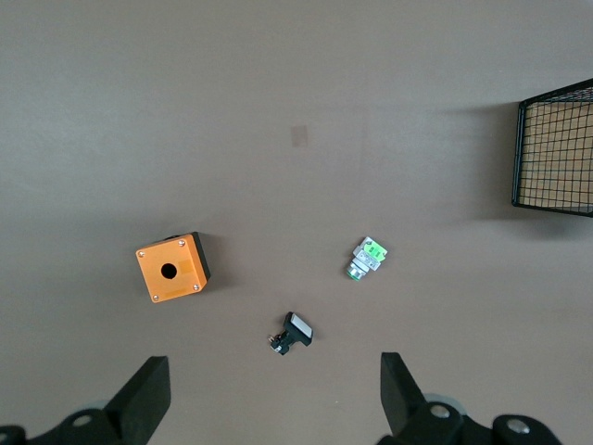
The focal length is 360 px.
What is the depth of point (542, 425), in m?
0.096
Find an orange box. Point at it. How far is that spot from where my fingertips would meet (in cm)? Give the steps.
Where the fingertips would meet: pixel (276, 362), depth ≈ 16.4 cm
Orange box: pixel (173, 266), depth ≈ 49.6 cm
Ahead = object depth - fingertip depth = 49.6 - 16.4 = 33.2 cm
Right of the fingertips ≈ -16.4 cm
Down from the fingertips ≈ -0.7 cm
Straight-line distance = sqrt(ahead^2 + right^2 + down^2) = sqrt(33.2^2 + (-16.4)^2 + (-0.7)^2) = 37.0 cm
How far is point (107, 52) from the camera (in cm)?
50.1
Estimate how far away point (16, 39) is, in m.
0.494
